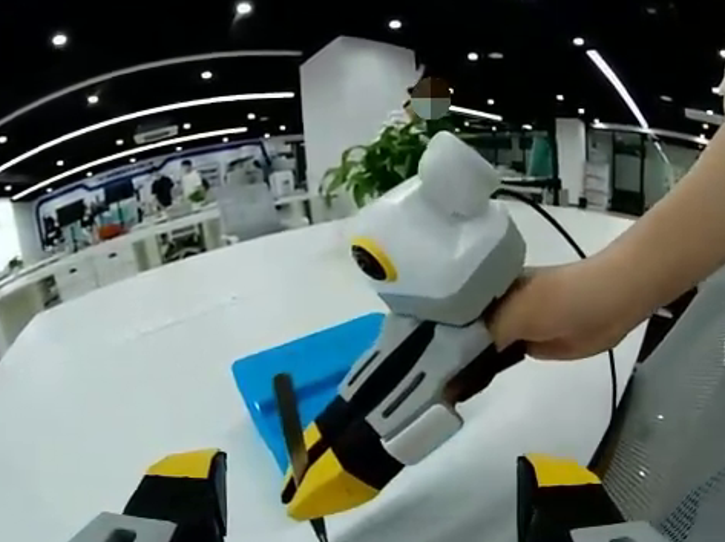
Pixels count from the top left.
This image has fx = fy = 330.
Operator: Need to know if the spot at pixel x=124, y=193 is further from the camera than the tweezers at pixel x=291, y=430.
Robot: yes
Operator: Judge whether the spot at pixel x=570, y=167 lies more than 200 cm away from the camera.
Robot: yes
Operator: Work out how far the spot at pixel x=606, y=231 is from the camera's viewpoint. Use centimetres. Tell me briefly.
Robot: From the lens, the spot at pixel x=606, y=231 is about 89.4 cm away.
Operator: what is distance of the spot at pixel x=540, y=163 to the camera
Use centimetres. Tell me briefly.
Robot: Measured from the camera, the spot at pixel x=540, y=163 is 157.2 cm away.
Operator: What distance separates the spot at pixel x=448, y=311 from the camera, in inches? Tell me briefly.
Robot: The spot at pixel x=448, y=311 has a depth from the camera of 5.3 in.
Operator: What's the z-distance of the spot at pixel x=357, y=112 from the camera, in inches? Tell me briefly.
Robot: The spot at pixel x=357, y=112 sits 113.0 in from the camera.
